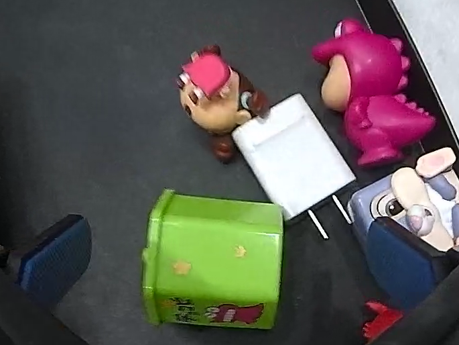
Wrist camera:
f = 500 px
If the image is rotated 180 degrees, which side of the grey rabbit toy at column 423, row 203 does the white plug adapter at column 296, row 159 end up on: right or left?
Right
A person stands in front of the camera, facing it. Which of their hands, right or left, is farther from the grey rabbit toy at column 423, row 203?
Right
Which of the pink dinosaur figurine at column 373, row 95 or the white plug adapter at column 296, row 159 could be slid left, as the camera sees it, without getting any closer to the other?
The white plug adapter
For the pink dinosaur figurine at column 373, row 95 to be deleted by the crop, which half of the frame should be trimmed off, right or left?
Right
